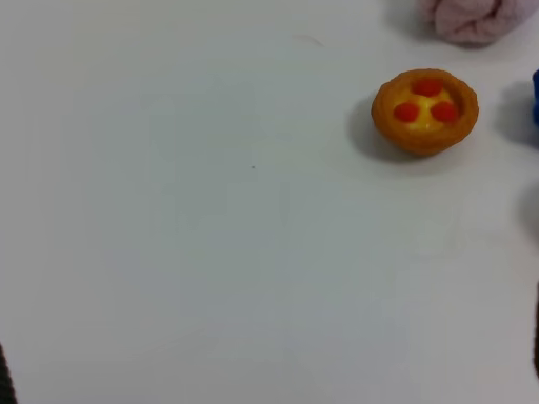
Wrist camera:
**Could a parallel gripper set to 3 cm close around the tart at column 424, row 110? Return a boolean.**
false

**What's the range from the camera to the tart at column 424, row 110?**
It's roughly 455 mm from the lens.

